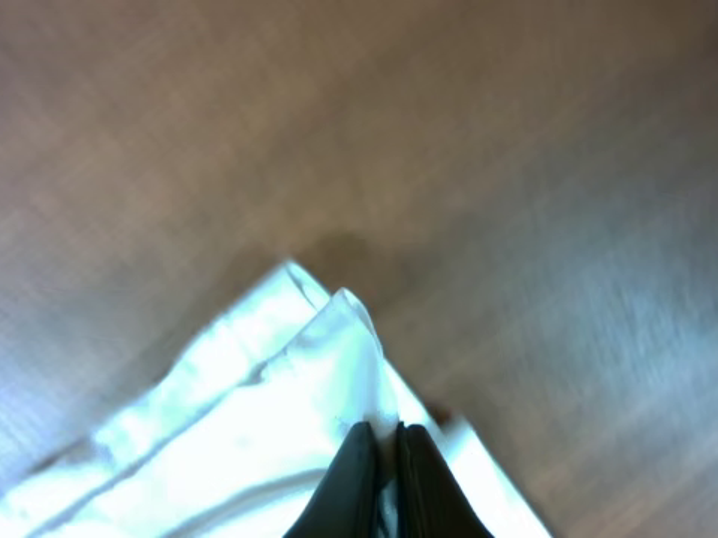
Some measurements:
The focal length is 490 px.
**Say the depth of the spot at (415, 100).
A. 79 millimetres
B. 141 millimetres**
B.

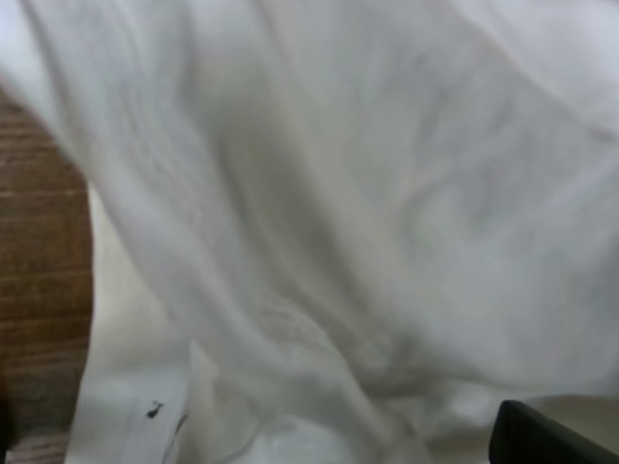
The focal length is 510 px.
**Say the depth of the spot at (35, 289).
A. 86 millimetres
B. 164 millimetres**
A.

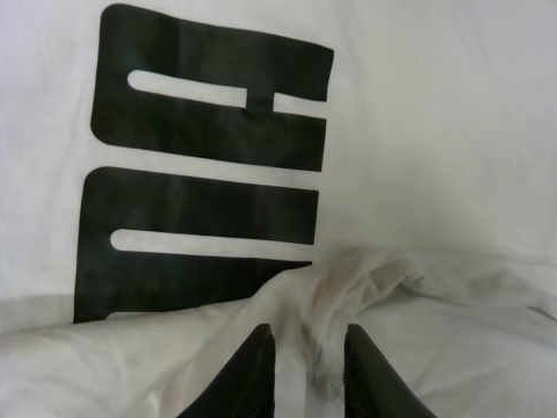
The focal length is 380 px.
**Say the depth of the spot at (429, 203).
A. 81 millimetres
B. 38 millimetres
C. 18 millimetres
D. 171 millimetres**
D.

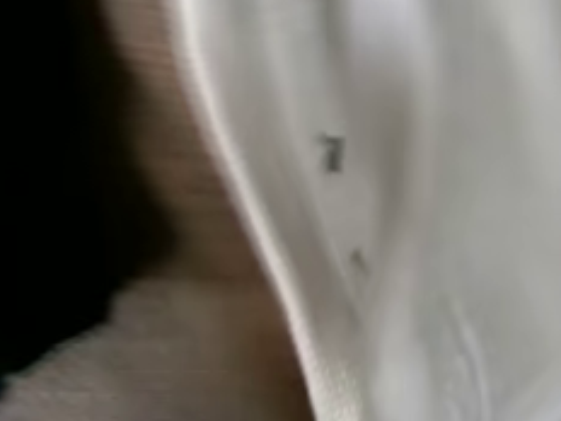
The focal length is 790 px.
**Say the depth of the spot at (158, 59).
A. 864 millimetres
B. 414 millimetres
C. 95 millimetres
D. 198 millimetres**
D.

